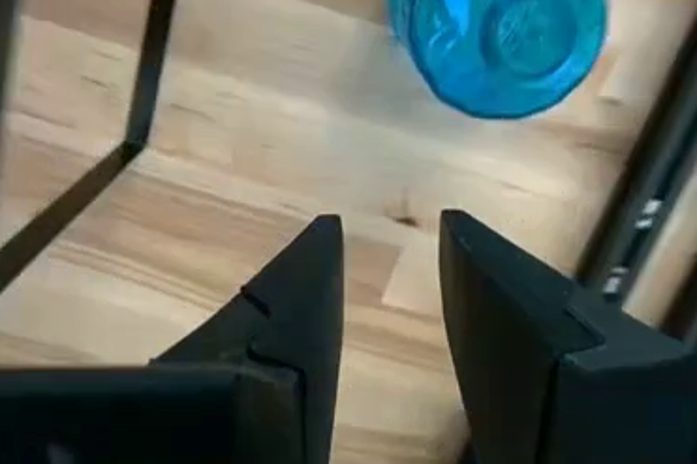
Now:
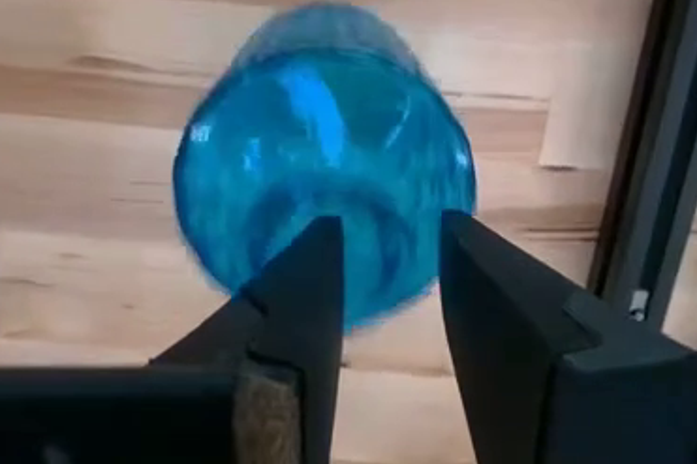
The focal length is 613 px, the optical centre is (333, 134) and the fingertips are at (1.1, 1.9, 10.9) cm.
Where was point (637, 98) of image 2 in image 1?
[680, 60]
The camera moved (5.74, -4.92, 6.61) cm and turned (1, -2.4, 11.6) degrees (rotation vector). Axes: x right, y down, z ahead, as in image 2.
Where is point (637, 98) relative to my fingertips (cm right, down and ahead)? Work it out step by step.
Same point in image 1: (680, 60)
Lens distortion: small
Corrected for the turn = (680, 60) rotated by (-1, 2.4, -11.6) degrees = (692, -3)
Disparity in y = -3 − 98 = -101 px
Pixels from centre = -3 − 134 = -137 px
Depth = (focal length × move down − pixels from centre × move ahead) / disparity = (613 × (-4.92) − (-137) × 6.61) / (-101) = (-3015.96 − (-905.57)) / (-101) = -2110.39 / (-101) = 20.9 cm
Right of the camera = (x − centre x) × depth / focal length = (637 − 333) × 20.9 / 613 = 10.4 cm
Down from the camera = (y − centre y) × depth / focal length = (98 − 134) × 20.9 / 613 = -1.2 cm
Offset = (right, down, depth) − fingertips = (10.4, -1.2, 20.9) − (1.1, 1.9, 10.9) = (9.3, -3.1, 10.0) cm
Between the fingers? no
